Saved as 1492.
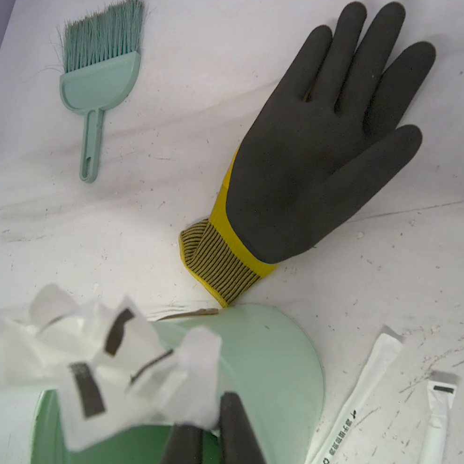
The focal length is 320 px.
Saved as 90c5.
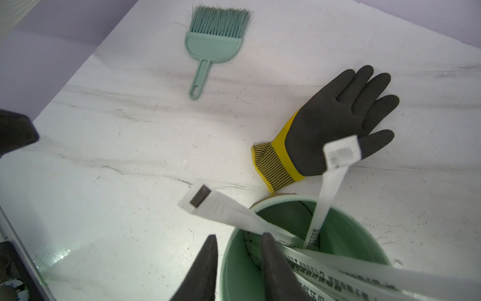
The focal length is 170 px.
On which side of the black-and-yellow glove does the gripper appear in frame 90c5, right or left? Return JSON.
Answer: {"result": "left"}
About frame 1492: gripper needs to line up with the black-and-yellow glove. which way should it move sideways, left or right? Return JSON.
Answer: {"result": "right"}
